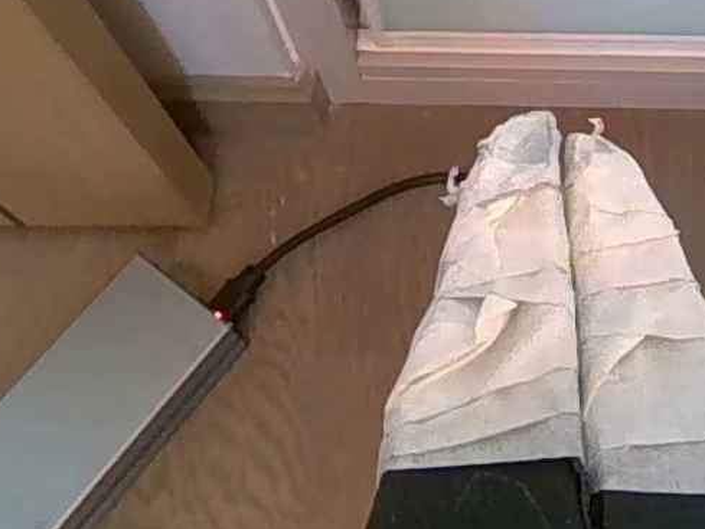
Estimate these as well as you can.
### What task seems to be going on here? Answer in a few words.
Handling a cable plugged into a device

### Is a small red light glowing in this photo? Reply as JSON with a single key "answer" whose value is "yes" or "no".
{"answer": "yes"}

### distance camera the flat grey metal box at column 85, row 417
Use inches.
28

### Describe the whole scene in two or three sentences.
Two gripper fingers wrapped in whitish tape or cloth reach in from the lower right over a brown wood-look surface. A flat grey device with a small glowing red light lies at the lower left, and a dark cable runs from its corner to the fingers. A tan box-like object stands at the upper left, and pale framed panels line the top.

